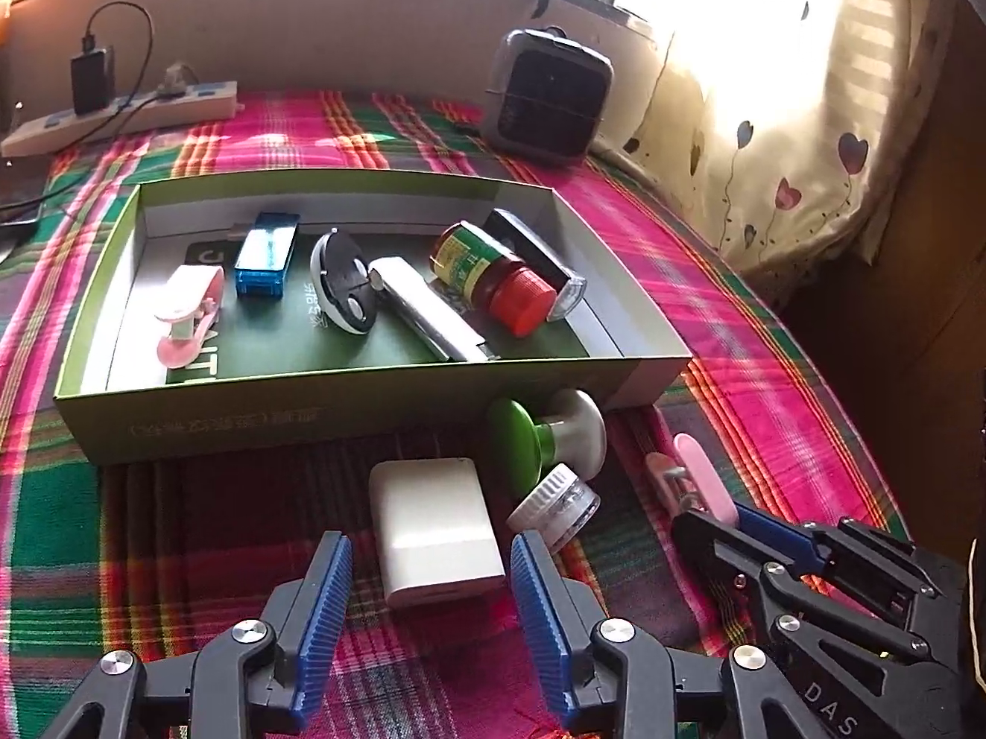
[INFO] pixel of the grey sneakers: Not in the image
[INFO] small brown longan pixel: Small brown longan not found
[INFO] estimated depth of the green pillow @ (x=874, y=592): Not in frame
